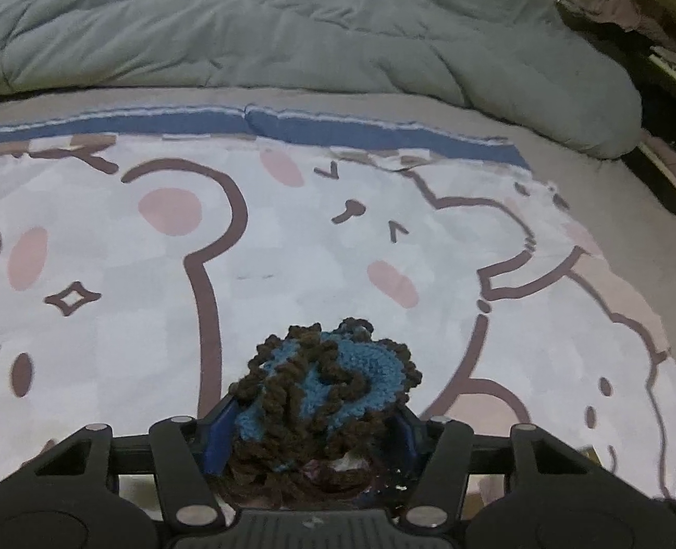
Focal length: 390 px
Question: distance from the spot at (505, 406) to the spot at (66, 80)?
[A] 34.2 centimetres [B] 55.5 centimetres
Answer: B

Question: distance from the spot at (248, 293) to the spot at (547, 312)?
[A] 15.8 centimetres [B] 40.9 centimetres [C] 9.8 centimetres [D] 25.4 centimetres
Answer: D

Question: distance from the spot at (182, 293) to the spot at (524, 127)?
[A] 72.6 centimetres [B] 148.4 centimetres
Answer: A

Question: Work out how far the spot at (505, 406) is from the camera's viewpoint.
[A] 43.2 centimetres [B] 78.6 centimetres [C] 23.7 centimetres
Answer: C

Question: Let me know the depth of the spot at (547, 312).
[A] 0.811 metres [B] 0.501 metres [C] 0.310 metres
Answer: C

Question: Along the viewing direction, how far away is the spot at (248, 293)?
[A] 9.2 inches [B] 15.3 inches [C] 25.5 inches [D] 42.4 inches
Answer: A

